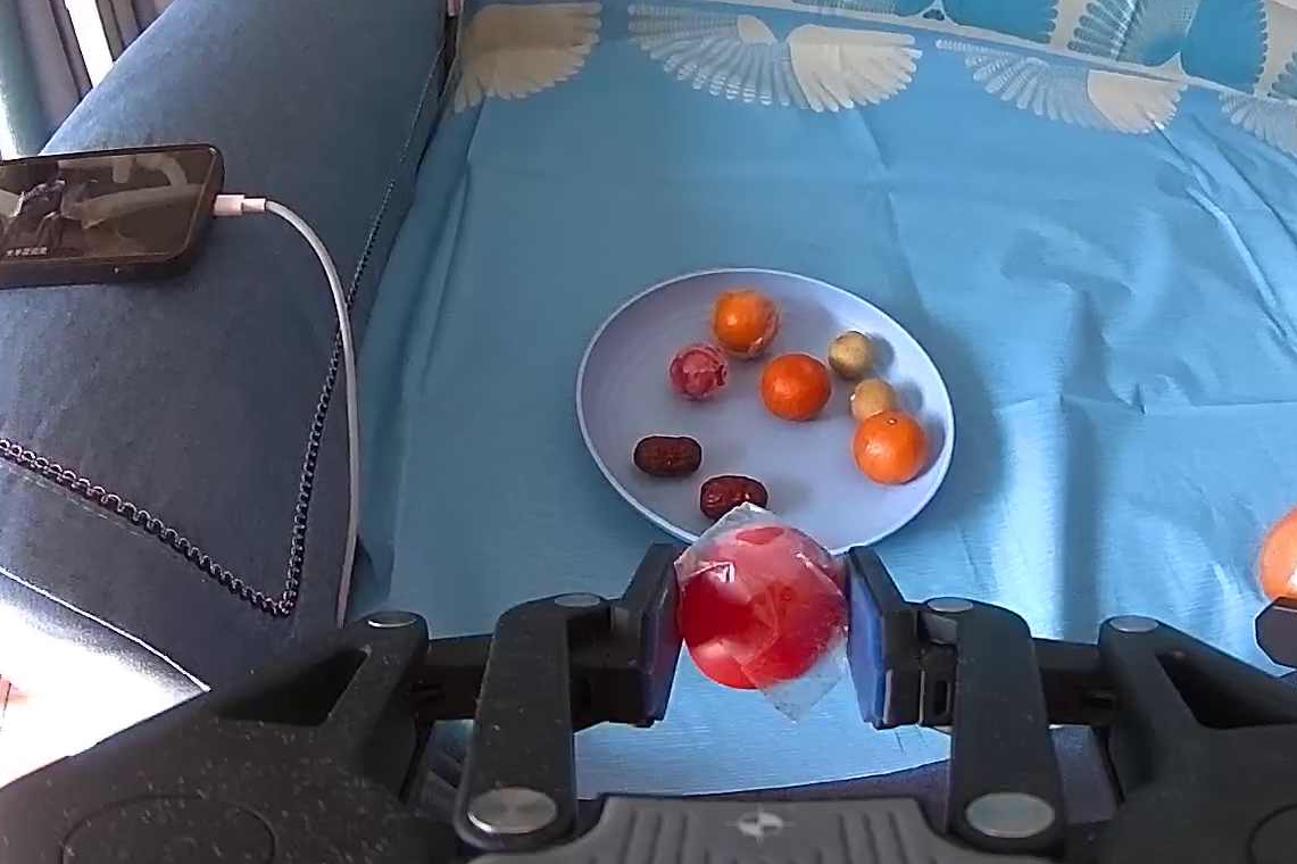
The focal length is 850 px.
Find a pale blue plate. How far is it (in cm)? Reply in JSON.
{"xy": [633, 387], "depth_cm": 45.3}
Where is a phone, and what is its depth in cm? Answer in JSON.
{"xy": [65, 218], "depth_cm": 26.0}
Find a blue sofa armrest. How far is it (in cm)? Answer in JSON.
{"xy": [167, 296], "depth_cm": 27.4}
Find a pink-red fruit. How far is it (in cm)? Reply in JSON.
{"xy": [698, 372], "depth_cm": 44.8}
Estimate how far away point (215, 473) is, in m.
0.268
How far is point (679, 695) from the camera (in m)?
0.355
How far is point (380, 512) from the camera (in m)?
0.368
